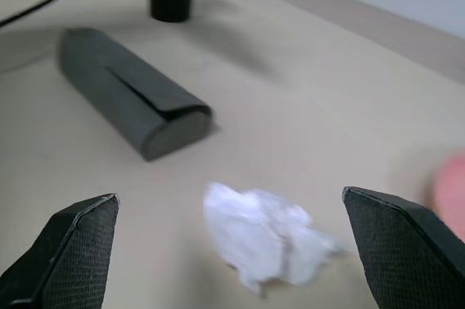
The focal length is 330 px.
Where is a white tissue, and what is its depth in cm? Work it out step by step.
Pixel: (264, 235)
Edges: (210, 184), (308, 281)
Span in the image = sqrt((308 - 210)**2 + (281 - 184)**2) = 138 px
Physical span ~ 7.5 cm
Distance = focal length * physical span / span in the image = 330 * 7.5 / 138 = 17.9 cm
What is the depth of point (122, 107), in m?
0.238
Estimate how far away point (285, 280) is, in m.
0.172
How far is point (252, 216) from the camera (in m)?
0.175
